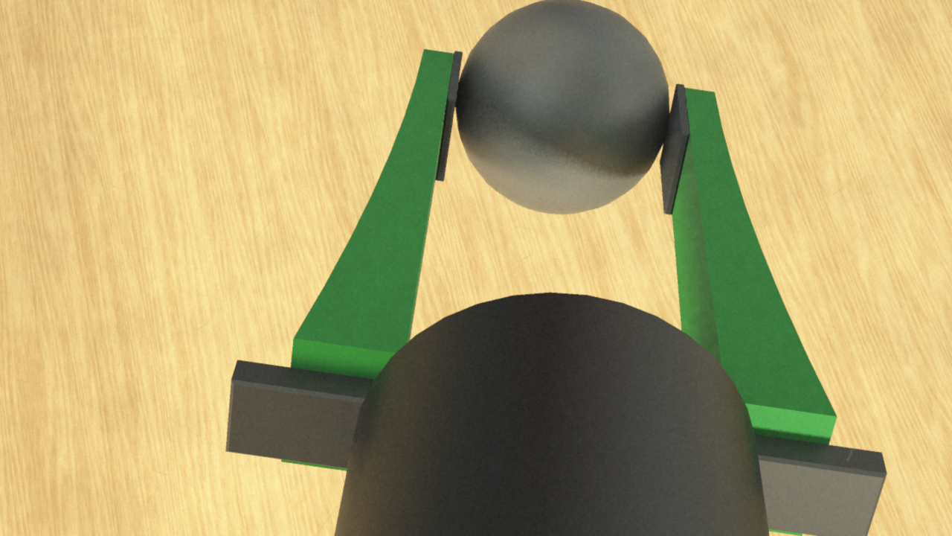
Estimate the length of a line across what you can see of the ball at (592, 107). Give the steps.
Real span ≈ 4.2 cm
Endpoints: (455, 107), (669, 107)
Span in the image = 669 - 455 = 214 px
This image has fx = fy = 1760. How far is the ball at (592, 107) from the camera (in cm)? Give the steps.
Distance = focal length * real span / span in the image = 1760 * 4.2 / 214 = 34.5 cm
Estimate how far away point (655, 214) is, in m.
1.563
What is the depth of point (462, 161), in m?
1.595
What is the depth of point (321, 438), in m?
0.248
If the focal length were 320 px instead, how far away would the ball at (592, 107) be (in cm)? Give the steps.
Distance = focal length * real span / span in the image = 320 * 4.2 / 214 = 6.3 cm
